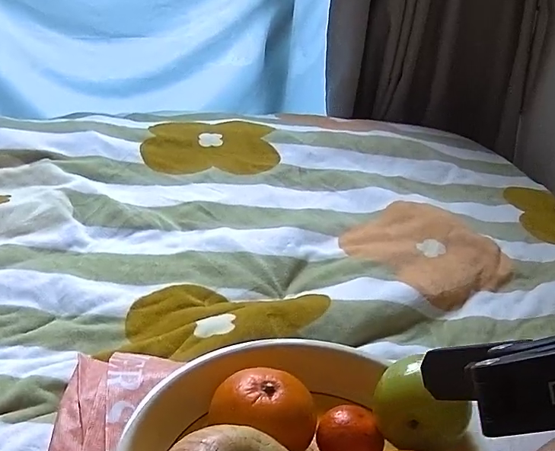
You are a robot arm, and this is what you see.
**which one is more distant the surface at (386, 269) or the surface at (397, 139)
A) the surface at (386, 269) B) the surface at (397, 139)**
B

**which one is more distant the surface at (317, 384) or the surface at (442, 170)
A) the surface at (442, 170) B) the surface at (317, 384)**
A

**How far would I have to move to get from the surface at (317, 384) to the surface at (460, 63) in a straight line?
A) 2.14 metres B) 1.36 metres C) 3.35 metres**
B

**what is distance between the surface at (68, 43) and the surface at (442, 170)
A) 0.23 metres B) 0.48 metres C) 0.97 metres**
C

**Estimate the distance from the camera to the surface at (68, 43).
A) 0.70 metres B) 1.37 metres**
B

